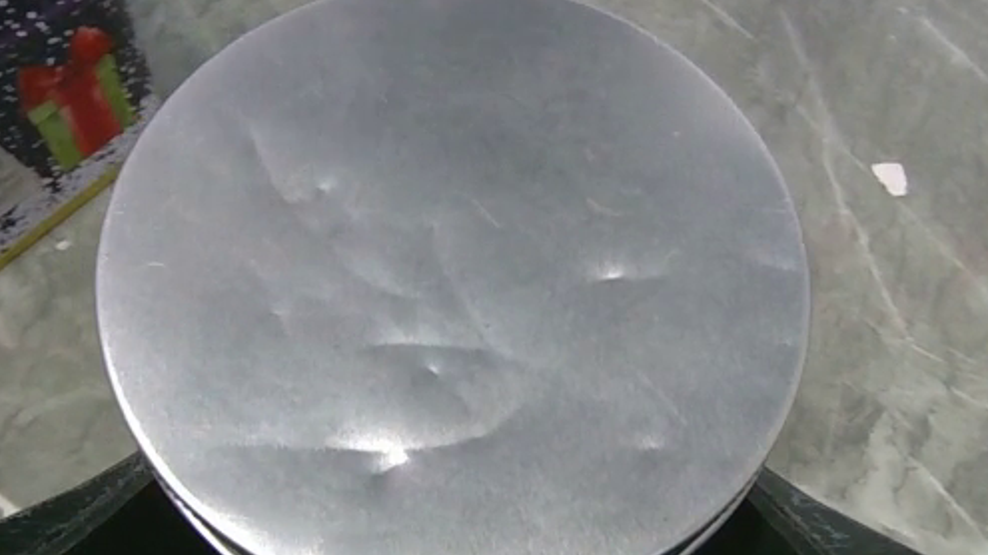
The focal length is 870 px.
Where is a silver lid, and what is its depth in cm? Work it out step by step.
Location: (454, 294)
Endpoints: (98, 304), (807, 304)
Span in pixels = 807 - 98 = 709 px
True span ~ 7.8 cm
Distance = focal length * true span / span in pixels = 870 * 7.8 / 709 = 9.6 cm
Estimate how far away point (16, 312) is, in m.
0.16
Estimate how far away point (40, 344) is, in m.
0.16
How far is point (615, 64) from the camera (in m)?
0.11
